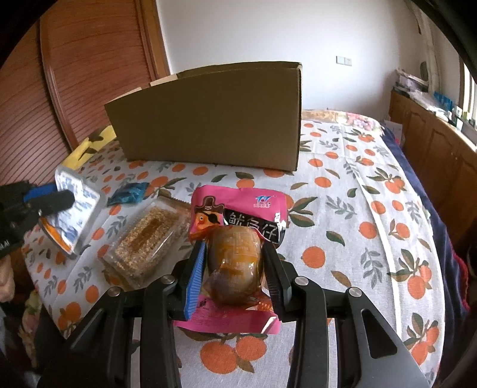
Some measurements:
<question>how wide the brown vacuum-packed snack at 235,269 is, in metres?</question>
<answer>0.033 meters.</answer>
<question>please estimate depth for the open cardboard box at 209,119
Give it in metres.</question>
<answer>0.200 meters.</answer>
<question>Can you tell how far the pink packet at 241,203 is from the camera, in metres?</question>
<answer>0.134 meters.</answer>
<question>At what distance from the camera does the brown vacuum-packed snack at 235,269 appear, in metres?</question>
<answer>0.093 meters.</answer>
